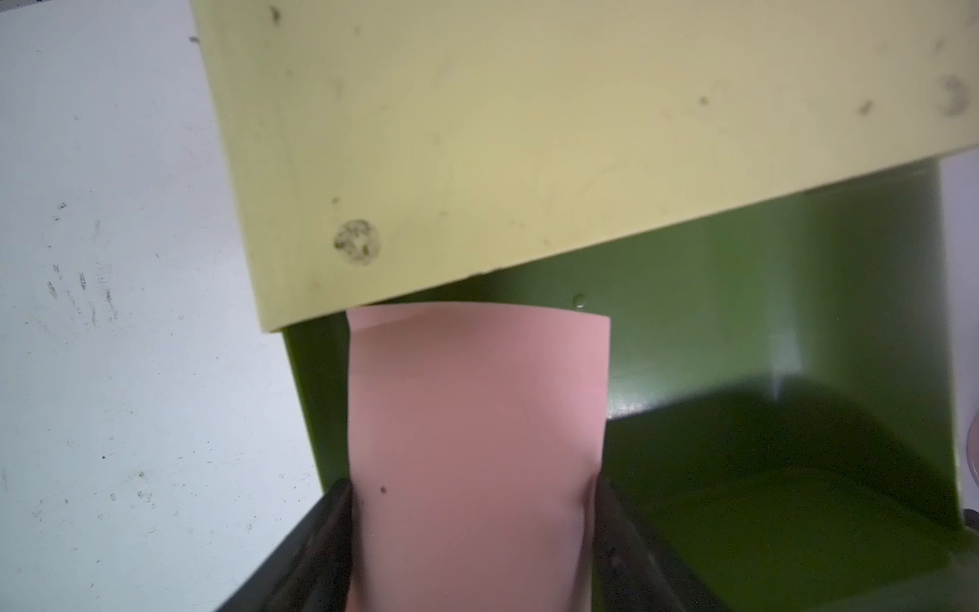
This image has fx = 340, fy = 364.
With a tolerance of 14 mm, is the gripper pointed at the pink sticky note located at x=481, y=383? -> No.
